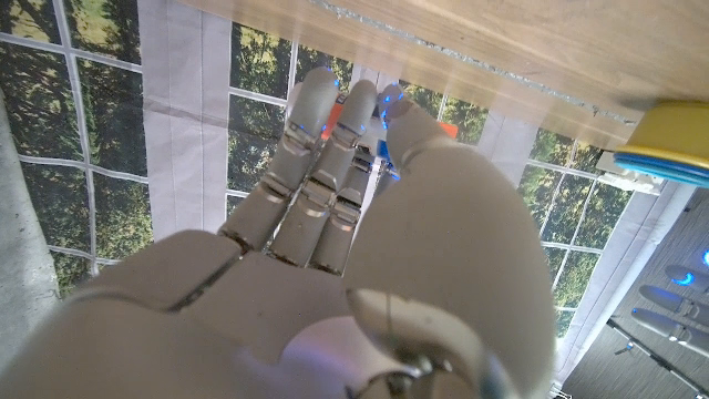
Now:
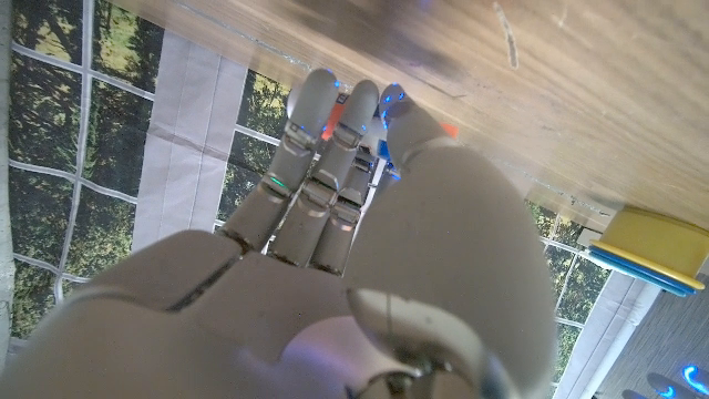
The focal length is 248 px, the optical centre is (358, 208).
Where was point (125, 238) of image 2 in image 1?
[145, 218]
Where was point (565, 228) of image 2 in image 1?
[583, 154]
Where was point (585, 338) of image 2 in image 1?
[604, 263]
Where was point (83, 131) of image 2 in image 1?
[81, 116]
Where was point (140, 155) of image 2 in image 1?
[141, 133]
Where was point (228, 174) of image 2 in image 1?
[231, 141]
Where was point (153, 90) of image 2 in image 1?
[139, 61]
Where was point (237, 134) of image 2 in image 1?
[232, 97]
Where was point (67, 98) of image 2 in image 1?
[56, 82]
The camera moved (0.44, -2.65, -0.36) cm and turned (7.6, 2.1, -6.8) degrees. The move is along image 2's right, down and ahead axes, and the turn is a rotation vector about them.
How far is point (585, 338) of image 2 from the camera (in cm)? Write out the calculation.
Same point in image 1: (604, 263)
Lens distortion: small, but non-square pixels can throw off triangulation
Depth by eye ≈ 80.3 cm
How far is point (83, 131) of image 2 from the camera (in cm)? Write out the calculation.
Same point in image 1: (81, 116)
Lens distortion: small
With the camera's turn undone = (81, 116) rotated by (-7.6, -2.1, 6.8) degrees = (85, 117)
Disparity in y = 117 - 131 = -14 px
Pixels from centre = 117 - 208 = -91 px
Depth = (focal length × move down - pixels from centre × move ahead) / disparity = (248 × (-2.65) - (-91) × (-0.36)) / (-14) = (-657.2 - 32.76) / (-14) = -689.96 / (-14) = 49.3 cm
